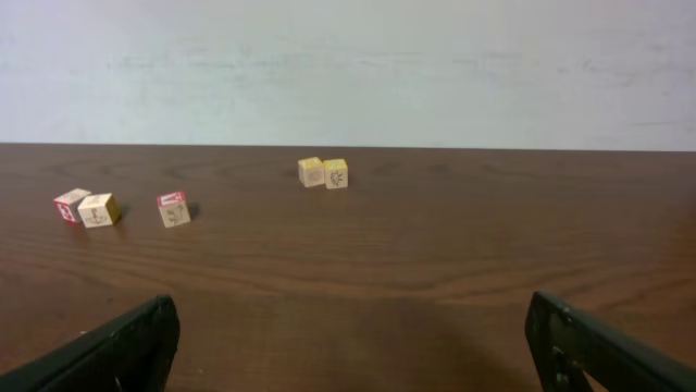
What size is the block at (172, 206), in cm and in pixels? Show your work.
Physical span ~ 3.8 cm
Edges: (170, 194), (177, 225)
Span in pixels = sqrt((177 - 170)**2 + (225 - 194)**2) = 32 px
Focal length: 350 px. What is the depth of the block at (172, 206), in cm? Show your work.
Distance = focal length * physical span / span in pixels = 350 * 3.8 / 32 = 41.6 cm
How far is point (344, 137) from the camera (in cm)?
59.4
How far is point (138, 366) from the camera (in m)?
0.082
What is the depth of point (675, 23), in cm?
47.7
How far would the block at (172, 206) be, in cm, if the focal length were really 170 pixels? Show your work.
Distance = focal length * physical span / span in pixels = 170 * 3.8 / 32 = 20.2 cm
